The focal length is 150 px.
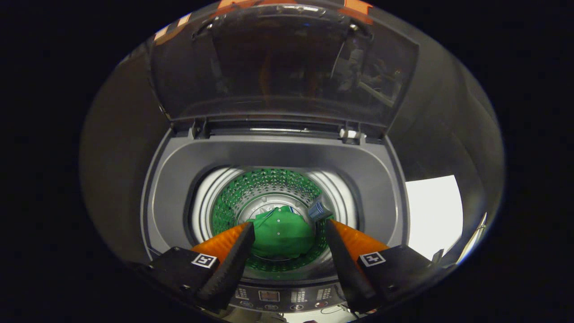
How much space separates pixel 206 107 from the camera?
163mm

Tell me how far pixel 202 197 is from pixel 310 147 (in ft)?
0.645

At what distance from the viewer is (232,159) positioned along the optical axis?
0.210m

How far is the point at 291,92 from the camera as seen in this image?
0.156m

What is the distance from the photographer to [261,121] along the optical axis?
18.7 centimetres

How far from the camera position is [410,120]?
608 mm

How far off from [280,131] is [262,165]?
0.068m

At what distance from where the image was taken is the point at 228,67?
12.0 centimetres

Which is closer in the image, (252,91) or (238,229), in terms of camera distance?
(238,229)

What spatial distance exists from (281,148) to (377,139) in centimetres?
16.0

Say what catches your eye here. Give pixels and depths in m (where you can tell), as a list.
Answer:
- control panel (287, 297)
- green clothes (282, 235)
- washing machine (179, 179): 0.181 m
- lid (287, 72): 0.133 m
- white sheet (432, 215)
- drum (233, 197): 0.242 m

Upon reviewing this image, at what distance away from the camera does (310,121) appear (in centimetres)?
19.1

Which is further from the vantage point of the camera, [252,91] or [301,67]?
[252,91]

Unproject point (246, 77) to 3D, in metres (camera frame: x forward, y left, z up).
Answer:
(0.135, 0.051, 0.121)

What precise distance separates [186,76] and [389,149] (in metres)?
0.324

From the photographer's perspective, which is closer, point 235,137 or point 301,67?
point 301,67

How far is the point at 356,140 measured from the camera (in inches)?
7.75

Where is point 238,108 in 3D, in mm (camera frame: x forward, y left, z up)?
(171, 68, 89)
